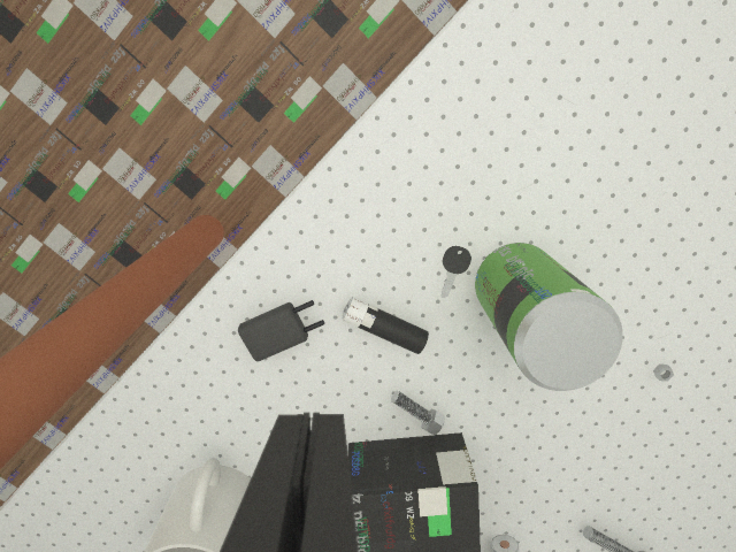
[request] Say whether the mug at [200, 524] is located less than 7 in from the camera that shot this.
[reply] no
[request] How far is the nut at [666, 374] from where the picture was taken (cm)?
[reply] The nut at [666, 374] sits about 45.8 cm away.
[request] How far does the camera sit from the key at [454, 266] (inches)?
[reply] Looks like 16.6 in.
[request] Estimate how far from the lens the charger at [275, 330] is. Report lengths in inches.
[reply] Depth: 16.6 in.
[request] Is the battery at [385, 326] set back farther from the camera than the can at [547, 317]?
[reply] yes
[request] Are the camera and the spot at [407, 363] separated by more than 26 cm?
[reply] yes
